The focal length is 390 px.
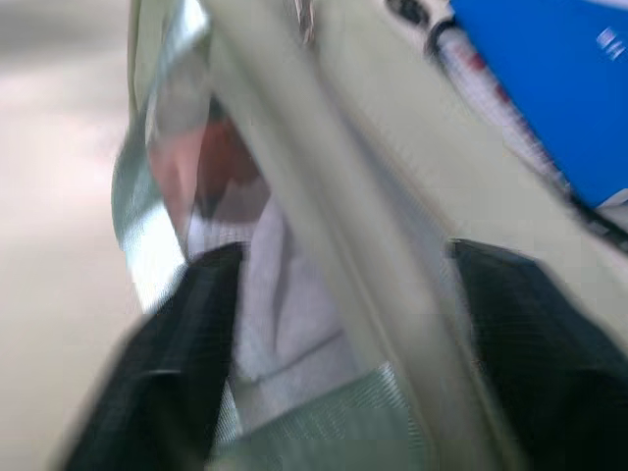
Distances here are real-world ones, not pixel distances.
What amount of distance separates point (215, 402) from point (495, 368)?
5.4 cm

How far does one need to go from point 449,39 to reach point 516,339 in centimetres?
51.5

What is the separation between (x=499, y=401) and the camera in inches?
2.90

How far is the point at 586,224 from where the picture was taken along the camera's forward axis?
36.6 centimetres

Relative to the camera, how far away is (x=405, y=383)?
79 millimetres

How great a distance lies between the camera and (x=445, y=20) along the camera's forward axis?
0.471 m

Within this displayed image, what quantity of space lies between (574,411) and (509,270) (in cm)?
2.6

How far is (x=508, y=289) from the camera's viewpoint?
0.072m

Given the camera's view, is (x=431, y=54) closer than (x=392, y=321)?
No

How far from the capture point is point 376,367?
83 millimetres

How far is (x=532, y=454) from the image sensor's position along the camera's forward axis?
0.216 feet

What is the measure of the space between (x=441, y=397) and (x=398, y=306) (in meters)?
0.020

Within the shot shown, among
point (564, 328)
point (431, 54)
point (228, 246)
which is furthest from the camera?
point (431, 54)

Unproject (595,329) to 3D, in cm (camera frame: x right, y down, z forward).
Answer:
(4.7, 1.5, 6.3)

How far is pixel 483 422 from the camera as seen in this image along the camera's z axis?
7.4cm

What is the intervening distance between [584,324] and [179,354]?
66mm

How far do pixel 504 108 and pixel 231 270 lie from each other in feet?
1.564

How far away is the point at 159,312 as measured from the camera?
0.218 ft

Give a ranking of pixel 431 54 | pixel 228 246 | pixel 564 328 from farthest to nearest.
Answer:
pixel 431 54 > pixel 228 246 > pixel 564 328

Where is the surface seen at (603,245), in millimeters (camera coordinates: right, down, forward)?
(280, 10, 365)

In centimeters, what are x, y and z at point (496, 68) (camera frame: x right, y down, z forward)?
(22.2, -19.9, 45.8)

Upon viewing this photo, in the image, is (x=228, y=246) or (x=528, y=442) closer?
(x=528, y=442)
